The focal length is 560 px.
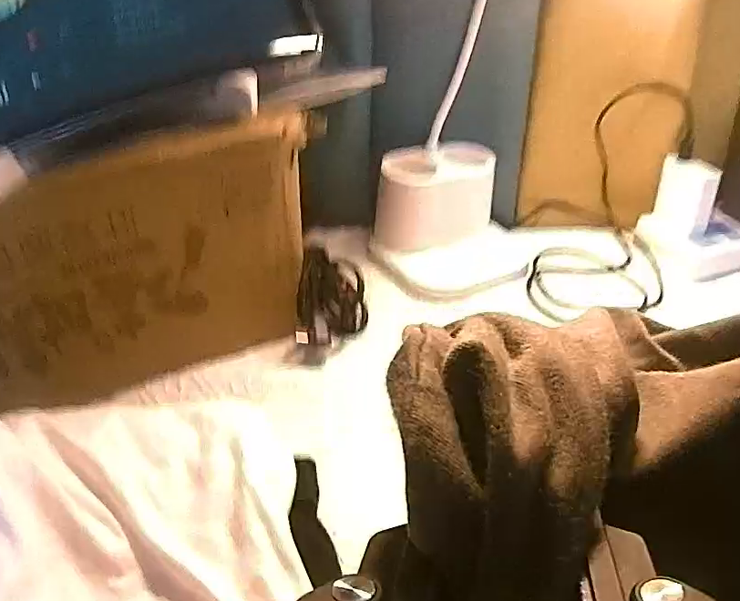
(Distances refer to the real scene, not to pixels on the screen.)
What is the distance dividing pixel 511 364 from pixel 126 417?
19.4 cm

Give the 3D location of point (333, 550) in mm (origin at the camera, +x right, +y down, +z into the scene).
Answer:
(-19, 102, 217)

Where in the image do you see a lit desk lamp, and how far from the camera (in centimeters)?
[436,198], 37.7 centimeters

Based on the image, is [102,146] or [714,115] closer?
[102,146]

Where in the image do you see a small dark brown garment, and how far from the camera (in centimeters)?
(514, 407), 8.7 centimeters

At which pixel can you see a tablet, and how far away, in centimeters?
[95,25], 24.3 centimeters

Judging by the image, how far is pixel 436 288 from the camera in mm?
366

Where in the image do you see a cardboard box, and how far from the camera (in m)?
(86,280), 0.256 m

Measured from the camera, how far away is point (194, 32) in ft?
0.874

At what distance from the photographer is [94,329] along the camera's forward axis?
270 millimetres

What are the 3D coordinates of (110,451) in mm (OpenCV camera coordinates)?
(-111, 58, 210)

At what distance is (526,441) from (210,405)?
0.609 ft

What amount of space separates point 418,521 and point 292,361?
236 millimetres

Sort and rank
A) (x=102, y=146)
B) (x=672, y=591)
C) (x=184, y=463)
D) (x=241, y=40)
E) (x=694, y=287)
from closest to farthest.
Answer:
(x=672, y=591)
(x=184, y=463)
(x=102, y=146)
(x=241, y=40)
(x=694, y=287)

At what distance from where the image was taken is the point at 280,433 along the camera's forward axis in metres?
0.274

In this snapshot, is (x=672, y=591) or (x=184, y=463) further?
(x=184, y=463)

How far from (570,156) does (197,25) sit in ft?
0.982

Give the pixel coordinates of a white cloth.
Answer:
(13, 516)

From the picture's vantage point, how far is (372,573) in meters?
0.085

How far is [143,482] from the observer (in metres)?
0.205

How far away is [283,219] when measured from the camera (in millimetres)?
293

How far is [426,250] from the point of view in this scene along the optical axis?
0.395 m
